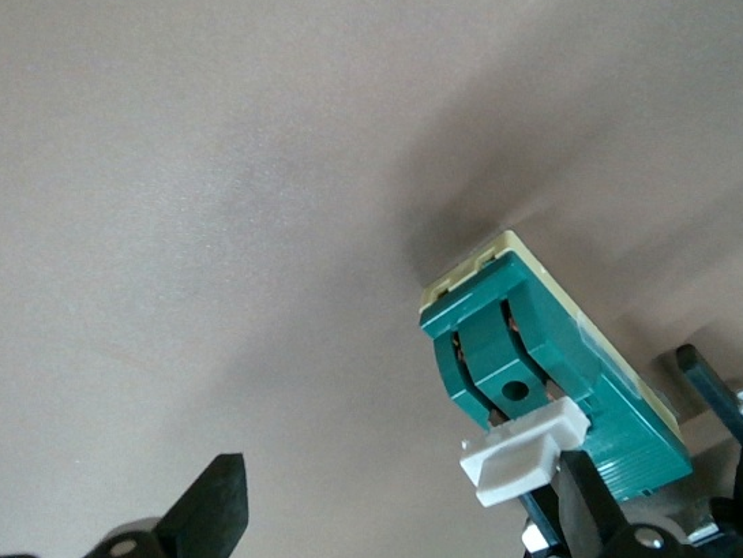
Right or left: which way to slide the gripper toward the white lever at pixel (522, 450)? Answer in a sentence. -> Compared with the jaws, the white lever at pixel (522, 450) is off to the right.
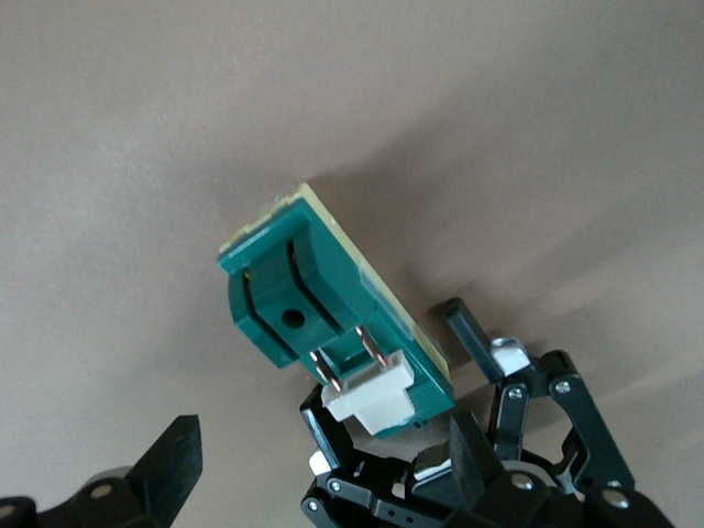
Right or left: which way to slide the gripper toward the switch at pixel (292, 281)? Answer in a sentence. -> Compared with the jaws, the switch at pixel (292, 281) is off to the left.
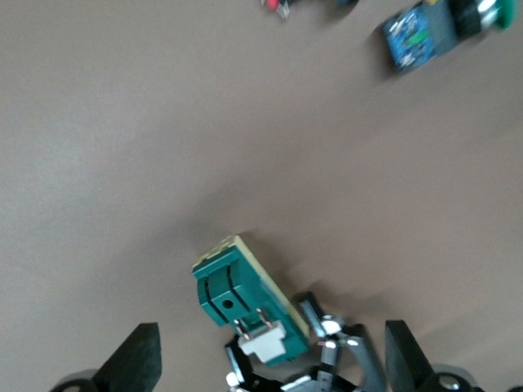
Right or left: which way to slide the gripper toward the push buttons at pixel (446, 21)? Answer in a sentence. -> Compared with the jaws, the push buttons at pixel (446, 21) is off to the right.
